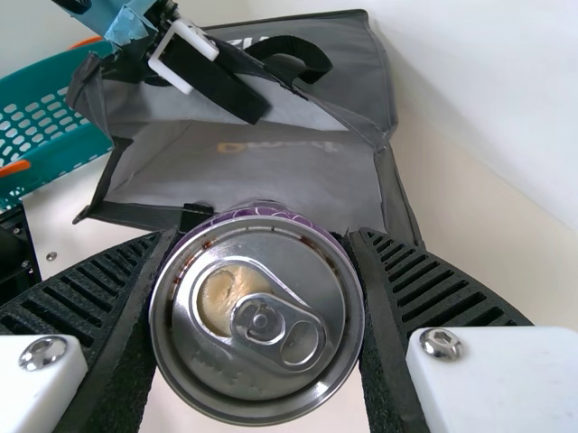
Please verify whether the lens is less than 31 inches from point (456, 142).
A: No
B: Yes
B: Yes
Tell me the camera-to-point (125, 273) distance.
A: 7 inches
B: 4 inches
B: 4 inches
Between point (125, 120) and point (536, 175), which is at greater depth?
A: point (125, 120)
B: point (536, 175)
B: point (536, 175)
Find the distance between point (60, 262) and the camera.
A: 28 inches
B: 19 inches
B: 19 inches
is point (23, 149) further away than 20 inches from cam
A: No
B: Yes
B: Yes
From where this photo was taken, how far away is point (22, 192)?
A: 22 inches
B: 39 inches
A: 22 inches
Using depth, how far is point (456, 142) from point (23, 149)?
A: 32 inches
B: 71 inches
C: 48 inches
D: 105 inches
A: 32 inches
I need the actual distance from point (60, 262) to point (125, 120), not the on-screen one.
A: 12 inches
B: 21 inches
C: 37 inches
A: 12 inches
